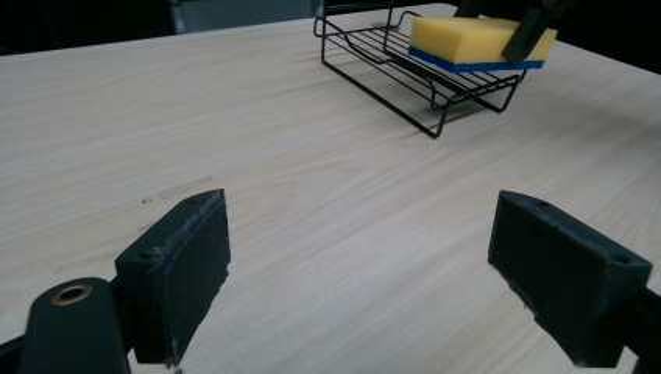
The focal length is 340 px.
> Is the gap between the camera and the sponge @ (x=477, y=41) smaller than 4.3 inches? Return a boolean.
False
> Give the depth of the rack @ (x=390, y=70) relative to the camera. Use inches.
Approximately 16.7 inches.
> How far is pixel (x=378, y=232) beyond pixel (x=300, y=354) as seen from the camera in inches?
Approximately 2.4 inches.
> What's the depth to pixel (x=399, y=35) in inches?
Approximately 20.6 inches.
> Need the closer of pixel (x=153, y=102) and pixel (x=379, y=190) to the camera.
Pixel (x=379, y=190).
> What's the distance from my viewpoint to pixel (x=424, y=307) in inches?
Approximately 7.6 inches.
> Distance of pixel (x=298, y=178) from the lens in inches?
Approximately 10.4 inches.
